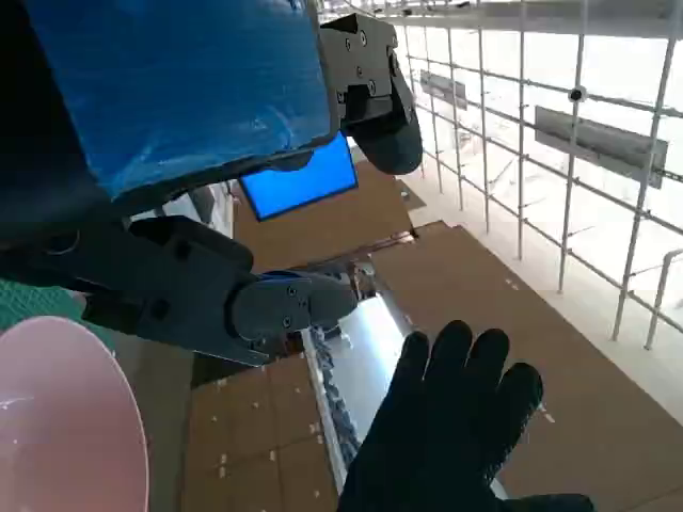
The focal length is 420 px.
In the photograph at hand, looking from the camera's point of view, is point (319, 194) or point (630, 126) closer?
point (319, 194)

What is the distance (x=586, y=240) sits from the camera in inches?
143.99

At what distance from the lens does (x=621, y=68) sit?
9.818ft

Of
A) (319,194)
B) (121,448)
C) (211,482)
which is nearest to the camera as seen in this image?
(121,448)

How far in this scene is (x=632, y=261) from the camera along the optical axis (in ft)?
10.502

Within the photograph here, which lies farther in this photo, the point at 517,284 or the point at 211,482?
the point at 517,284

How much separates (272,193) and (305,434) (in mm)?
1873

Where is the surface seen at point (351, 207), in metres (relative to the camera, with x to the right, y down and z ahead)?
(0.102, -0.457, 3.737)

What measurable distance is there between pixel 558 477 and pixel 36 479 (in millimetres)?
2532

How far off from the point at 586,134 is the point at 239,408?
11.305 feet

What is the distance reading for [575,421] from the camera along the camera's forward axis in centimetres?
237.6

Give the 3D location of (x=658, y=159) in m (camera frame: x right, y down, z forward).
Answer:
(2.221, -0.692, 2.885)

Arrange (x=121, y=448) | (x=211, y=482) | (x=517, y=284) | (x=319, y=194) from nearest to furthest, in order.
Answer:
(x=121, y=448) → (x=319, y=194) → (x=211, y=482) → (x=517, y=284)

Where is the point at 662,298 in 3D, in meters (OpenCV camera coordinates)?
(2.343, 0.287, 3.013)

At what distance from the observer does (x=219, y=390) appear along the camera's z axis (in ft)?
9.932

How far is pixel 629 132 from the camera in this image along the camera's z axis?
3062 millimetres

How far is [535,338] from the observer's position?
2.892 meters

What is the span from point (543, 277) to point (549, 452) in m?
1.996

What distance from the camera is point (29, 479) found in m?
0.291

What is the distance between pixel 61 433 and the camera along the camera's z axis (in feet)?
1.017

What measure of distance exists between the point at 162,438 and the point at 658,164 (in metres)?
3.725

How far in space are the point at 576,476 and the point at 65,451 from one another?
8.373 ft

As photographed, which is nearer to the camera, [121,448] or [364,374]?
[121,448]
